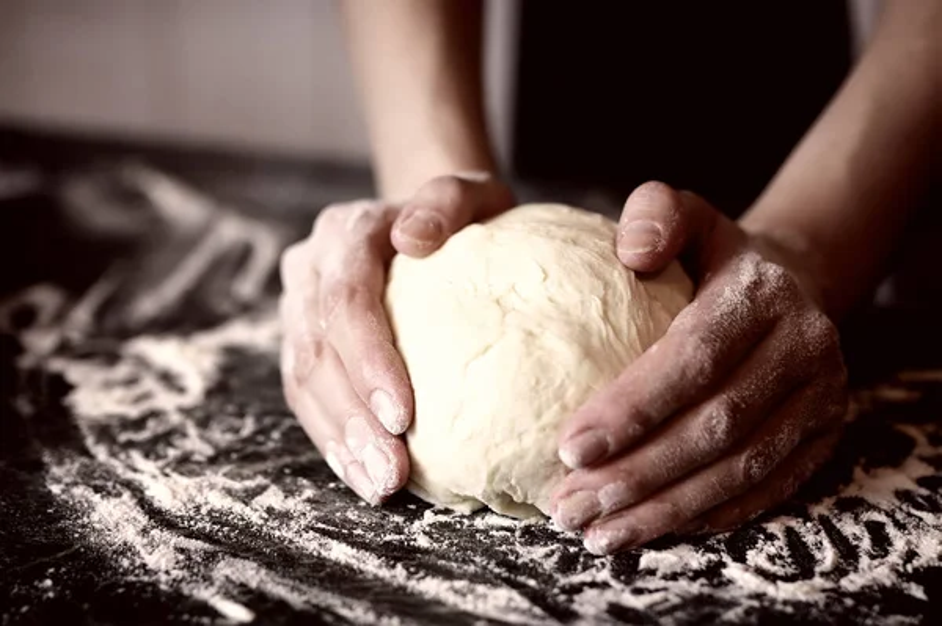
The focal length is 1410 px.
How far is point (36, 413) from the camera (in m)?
0.640
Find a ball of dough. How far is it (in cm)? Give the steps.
Position in the image: (515, 349)
Edge pixels: (427, 499), (594, 214)
Span in the image = √((594 - 427)² + (499 - 214)²) = 330 px
Actual span ≈ 12.5 cm
Depth = focal length · actual span / span in the image = 1410 · 12.5 / 330 = 53.4 cm
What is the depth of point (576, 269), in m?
0.546
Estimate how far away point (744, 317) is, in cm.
52.4
